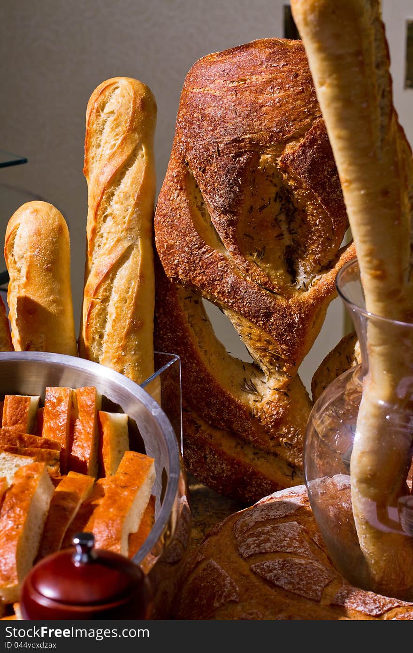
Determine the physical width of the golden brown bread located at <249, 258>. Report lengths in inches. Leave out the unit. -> 6.6
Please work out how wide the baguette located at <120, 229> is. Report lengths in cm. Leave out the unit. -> 5.6
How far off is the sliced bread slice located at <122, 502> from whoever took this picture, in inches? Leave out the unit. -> 25.9
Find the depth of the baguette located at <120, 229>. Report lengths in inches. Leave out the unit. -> 33.3
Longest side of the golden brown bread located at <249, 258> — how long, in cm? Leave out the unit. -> 39.7
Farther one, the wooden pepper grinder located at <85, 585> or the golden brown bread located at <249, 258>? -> golden brown bread
